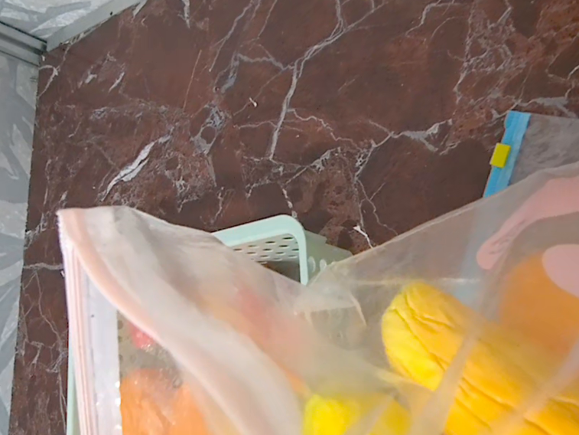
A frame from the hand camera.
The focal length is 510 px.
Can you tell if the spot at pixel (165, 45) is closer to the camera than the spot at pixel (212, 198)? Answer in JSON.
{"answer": false}
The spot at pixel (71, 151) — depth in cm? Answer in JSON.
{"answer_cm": 64.9}
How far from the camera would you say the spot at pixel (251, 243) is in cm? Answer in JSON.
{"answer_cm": 34.6}
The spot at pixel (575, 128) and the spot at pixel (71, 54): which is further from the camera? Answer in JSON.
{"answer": "spot at pixel (71, 54)"}
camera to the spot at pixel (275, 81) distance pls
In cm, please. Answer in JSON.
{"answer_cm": 46.0}
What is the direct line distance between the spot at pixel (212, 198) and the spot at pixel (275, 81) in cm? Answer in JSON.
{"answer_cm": 11.7}
